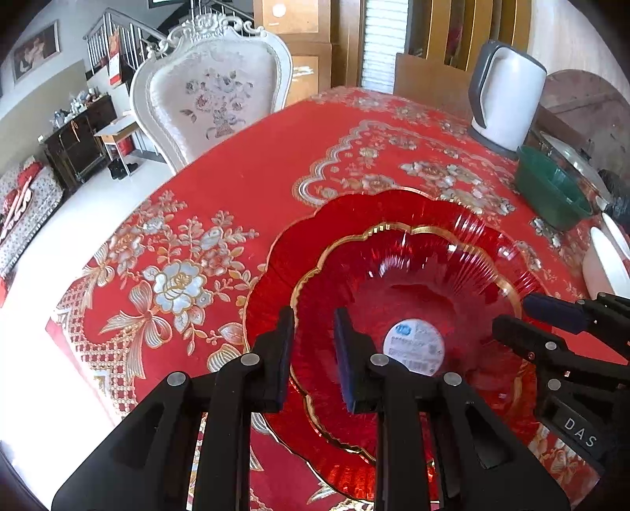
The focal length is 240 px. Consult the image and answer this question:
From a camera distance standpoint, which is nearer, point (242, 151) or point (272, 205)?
point (272, 205)

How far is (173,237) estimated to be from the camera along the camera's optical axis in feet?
0.672

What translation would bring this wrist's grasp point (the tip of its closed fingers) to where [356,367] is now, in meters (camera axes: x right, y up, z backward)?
(0.016, -0.003, 0.053)

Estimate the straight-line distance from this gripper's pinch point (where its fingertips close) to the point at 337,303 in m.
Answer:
0.029

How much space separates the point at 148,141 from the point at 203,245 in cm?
239.4

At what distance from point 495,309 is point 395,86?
3.298 ft

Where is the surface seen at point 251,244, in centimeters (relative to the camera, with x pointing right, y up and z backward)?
(-5.0, 1.2, -19.9)

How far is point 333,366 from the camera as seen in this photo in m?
0.128

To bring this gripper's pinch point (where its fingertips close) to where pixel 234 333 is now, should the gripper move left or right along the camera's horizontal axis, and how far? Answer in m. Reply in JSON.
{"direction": "left", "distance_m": 0.052}

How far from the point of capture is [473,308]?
0.488ft

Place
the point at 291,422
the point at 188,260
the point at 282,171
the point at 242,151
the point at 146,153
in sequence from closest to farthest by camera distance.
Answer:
1. the point at 291,422
2. the point at 188,260
3. the point at 282,171
4. the point at 242,151
5. the point at 146,153

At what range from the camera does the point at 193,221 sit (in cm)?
21.7

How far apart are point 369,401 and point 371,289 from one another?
0.347ft

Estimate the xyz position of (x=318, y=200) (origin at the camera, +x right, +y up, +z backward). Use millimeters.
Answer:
(6, 57, -234)

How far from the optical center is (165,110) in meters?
0.461

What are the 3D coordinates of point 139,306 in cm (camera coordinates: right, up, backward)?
(-14.1, -3.9, -16.0)

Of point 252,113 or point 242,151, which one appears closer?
point 242,151

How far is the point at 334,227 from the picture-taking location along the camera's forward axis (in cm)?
15.7

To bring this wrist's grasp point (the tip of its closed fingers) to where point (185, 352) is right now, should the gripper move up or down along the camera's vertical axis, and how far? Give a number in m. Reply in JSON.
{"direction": "down", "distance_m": 0.030}

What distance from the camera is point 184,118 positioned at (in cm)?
51.3

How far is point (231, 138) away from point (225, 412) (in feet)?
1.238

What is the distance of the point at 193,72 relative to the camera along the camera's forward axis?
446 mm

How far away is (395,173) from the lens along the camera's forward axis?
0.883 ft

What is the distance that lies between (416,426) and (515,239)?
26.9 cm

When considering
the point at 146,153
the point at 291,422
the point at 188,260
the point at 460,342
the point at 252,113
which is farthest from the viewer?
the point at 146,153

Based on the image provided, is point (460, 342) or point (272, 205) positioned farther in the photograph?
point (272, 205)

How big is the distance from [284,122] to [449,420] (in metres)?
0.429
